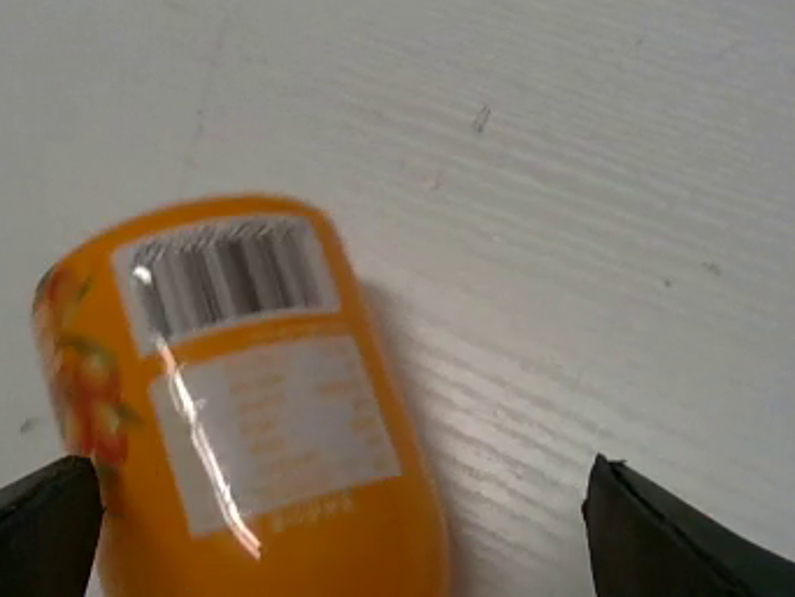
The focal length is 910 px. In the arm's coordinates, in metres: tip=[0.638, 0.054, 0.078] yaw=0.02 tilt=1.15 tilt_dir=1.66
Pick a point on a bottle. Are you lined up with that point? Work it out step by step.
Bottle: at (273, 540)
Going straight down, the gripper lands at: (341, 479)
Gap right in the image ≈ -0.010 m
Gap up in the image ≈ -0.011 m
Image right, in the arm's axes = (cos(yaw), sin(yaw)) = (cos(0.02), sin(0.02)) = (1.000, 0.020)
Image up, in the arm's axes = (-sin(yaw), cos(yaw)) = (-0.020, 1.000)
Move = gap right * image right + gap up * image up = -0.010 * (1.000, 0.020) + (-0.011) * (-0.020, 1.000) = (-0.010, -0.011) m
Goal = tip + move = (0.638, 0.054) + (-0.010, -0.011) = (0.628, 0.043) m
Length of the move = sqrt((-0.010)^2 + (-0.011)^2) = 0.015 m
Lined up (within 0.02 m)? 0.015 < 0.02, so yes
